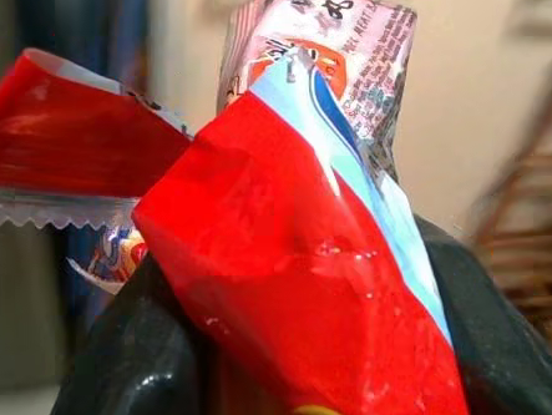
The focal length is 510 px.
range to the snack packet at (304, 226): 0.058 m
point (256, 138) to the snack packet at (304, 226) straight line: 0.013 m
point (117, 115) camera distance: 0.086 m
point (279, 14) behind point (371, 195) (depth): 0.027 m
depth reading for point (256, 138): 0.063 m
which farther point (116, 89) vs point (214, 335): point (116, 89)
